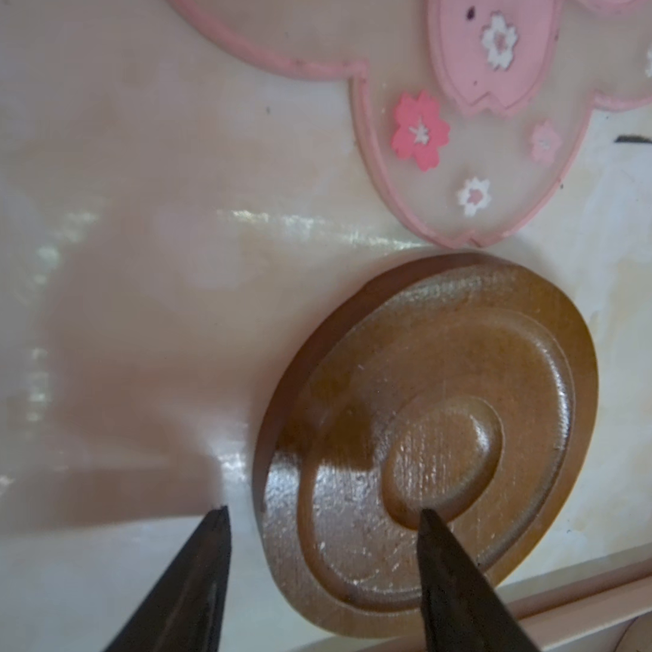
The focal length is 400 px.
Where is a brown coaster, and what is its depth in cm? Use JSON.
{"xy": [433, 404], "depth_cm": 10.5}
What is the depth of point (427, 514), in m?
0.09
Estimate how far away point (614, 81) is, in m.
0.11
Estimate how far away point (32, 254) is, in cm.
7.3
